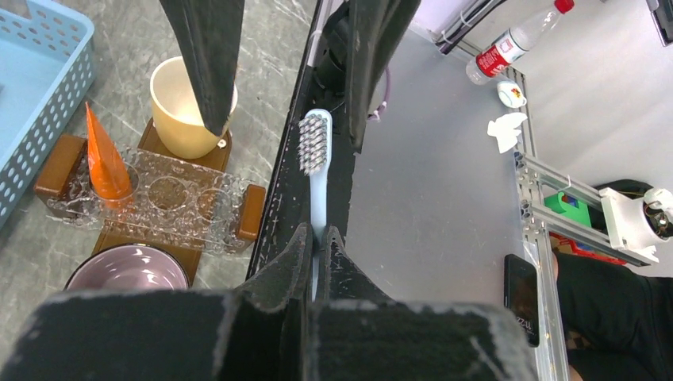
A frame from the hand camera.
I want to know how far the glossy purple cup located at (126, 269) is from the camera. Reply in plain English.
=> Relative to the camera, the glossy purple cup located at (126, 269) sits at a depth of 30.8 cm.
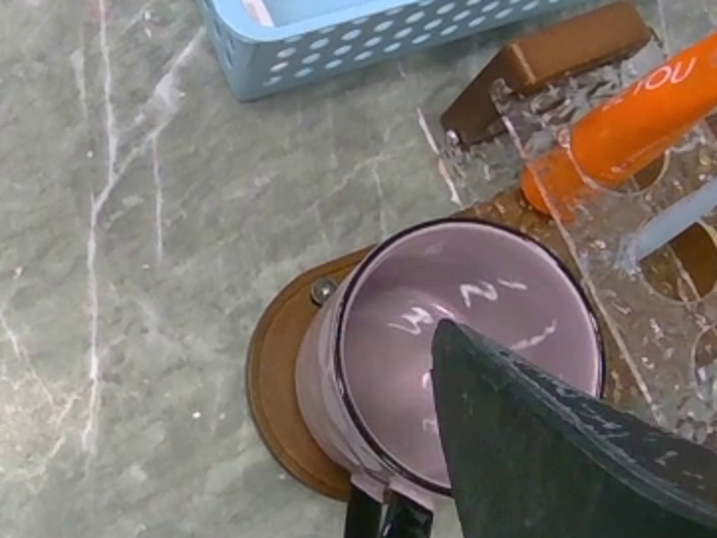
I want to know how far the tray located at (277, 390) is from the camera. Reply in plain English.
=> Relative to the camera, the tray located at (277, 390) sits at a depth of 34.6 cm.
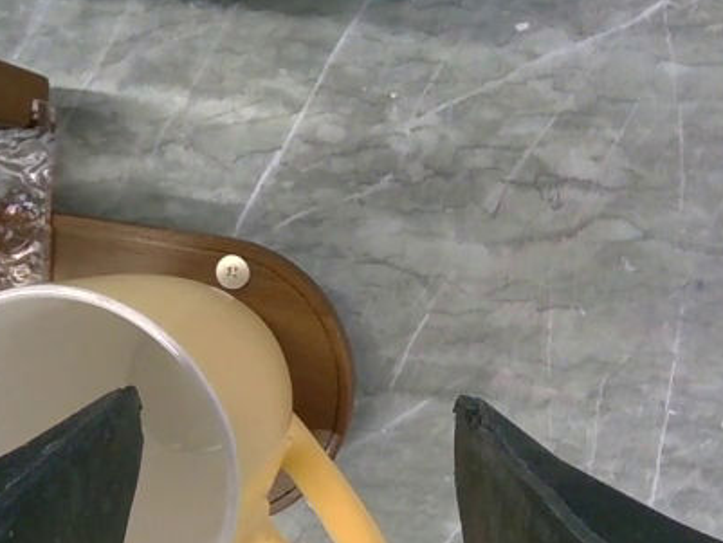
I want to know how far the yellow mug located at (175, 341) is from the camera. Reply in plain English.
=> Relative to the camera, the yellow mug located at (175, 341) sits at a depth of 15.7 cm.
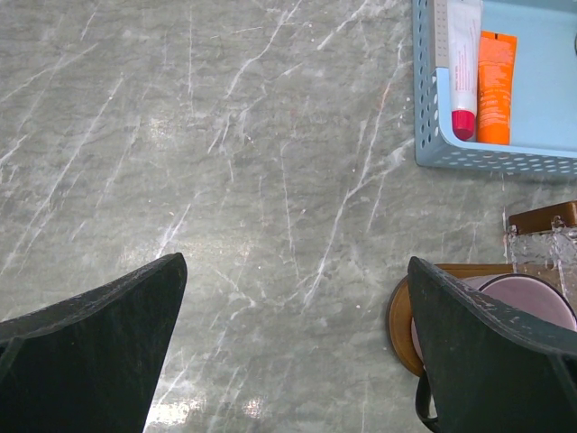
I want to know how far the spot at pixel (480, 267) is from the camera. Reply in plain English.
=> Relative to the camera, the spot at pixel (480, 267) sits at a depth of 33.8 cm.
